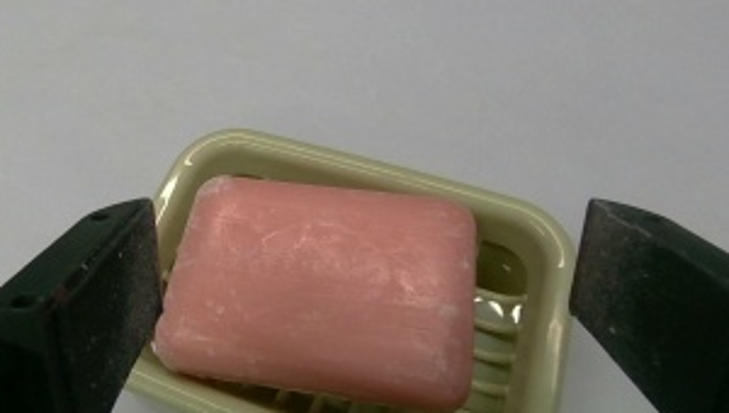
How far is the pale green soap dish at (528,246) from me, looking through this camera? Reply in plain English. -> Somewhere near 0.155 metres.
How far is the surface at (246,336) from me, looking through this camera? Reply in plain English. -> Somewhere near 0.123 metres.
How far is the surface at (236,219) from me, looking through this camera? Reply in plain English. -> Somewhere near 0.136 metres.
How far is the surface at (64,222) from me, looking through this camera? Reply in plain English. -> Somewhere near 0.188 metres.
How far is the surface at (421,268) from me, looking through this camera? Reply in plain English. -> Somewhere near 0.131 metres.
How far is the surface at (302,6) from me, looking through this camera? Reply in plain English. -> Somewhere near 0.243 metres.
